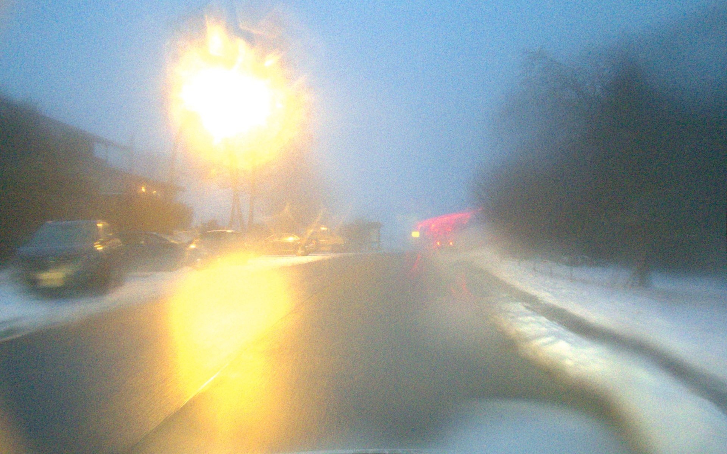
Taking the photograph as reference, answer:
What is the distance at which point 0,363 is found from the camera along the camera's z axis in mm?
6943

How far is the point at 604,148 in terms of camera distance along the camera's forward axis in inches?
865

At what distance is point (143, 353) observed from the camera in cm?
738

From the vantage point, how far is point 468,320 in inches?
415

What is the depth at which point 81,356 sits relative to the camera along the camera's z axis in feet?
23.7

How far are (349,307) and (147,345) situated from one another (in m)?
4.46

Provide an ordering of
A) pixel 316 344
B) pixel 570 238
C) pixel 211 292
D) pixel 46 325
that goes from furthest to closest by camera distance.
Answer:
pixel 570 238 → pixel 211 292 → pixel 46 325 → pixel 316 344

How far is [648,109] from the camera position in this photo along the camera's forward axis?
66.2ft

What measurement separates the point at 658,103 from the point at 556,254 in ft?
35.0

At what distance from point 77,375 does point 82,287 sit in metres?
7.24

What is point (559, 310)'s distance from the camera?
11.0 m

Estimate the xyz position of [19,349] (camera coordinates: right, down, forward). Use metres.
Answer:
(-4.31, 1.48, 7.54)

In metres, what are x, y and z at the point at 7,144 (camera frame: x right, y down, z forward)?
(-16.18, -3.37, 27.33)

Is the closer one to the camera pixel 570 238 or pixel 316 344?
pixel 316 344

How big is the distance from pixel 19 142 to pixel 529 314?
85.2ft

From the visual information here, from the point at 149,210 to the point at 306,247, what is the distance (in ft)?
41.7

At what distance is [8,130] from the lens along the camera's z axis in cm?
2726

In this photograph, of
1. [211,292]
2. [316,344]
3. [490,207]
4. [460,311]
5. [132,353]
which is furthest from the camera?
[490,207]

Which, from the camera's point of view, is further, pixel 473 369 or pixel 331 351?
pixel 331 351

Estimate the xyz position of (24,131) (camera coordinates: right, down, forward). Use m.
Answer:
(-15.50, -3.93, 27.42)

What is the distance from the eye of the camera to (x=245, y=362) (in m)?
6.93

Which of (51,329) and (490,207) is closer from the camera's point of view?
(51,329)

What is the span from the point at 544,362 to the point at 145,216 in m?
23.5
